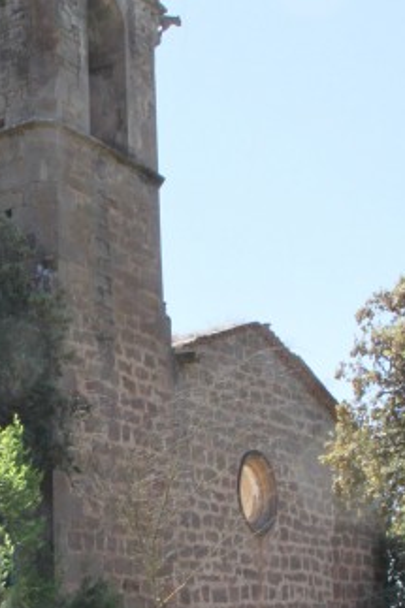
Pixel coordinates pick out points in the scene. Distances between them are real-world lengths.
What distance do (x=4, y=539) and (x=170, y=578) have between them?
506 centimetres

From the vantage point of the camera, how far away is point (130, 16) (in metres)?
17.8

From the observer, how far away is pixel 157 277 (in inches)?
646

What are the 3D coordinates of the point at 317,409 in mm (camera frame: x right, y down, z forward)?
(1862, 1715, 19690)

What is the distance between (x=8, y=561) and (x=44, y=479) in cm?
287

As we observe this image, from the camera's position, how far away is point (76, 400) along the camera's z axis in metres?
14.0

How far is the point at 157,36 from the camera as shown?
1832 centimetres

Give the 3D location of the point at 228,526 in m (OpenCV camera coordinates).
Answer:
(0.39, 3.13, 16.86)

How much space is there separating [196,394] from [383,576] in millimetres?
6160

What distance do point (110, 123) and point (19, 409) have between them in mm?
5446

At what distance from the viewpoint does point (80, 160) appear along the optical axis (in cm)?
1574

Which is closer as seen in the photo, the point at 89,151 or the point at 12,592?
the point at 12,592

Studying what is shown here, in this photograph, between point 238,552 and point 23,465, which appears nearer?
point 23,465

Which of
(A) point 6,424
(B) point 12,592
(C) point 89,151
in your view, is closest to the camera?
(B) point 12,592

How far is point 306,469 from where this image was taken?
1906cm

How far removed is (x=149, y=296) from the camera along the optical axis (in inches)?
638

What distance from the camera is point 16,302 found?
45.0ft

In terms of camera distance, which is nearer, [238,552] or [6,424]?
[6,424]

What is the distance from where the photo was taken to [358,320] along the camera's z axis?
45.0 feet

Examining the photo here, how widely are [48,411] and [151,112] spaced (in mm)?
5872

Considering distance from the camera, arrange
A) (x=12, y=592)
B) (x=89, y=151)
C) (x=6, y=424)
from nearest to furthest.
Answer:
(x=12, y=592) < (x=6, y=424) < (x=89, y=151)

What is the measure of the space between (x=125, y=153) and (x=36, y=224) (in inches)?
89.3

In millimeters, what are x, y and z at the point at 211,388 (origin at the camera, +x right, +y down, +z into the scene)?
(134, 1198, 17105)
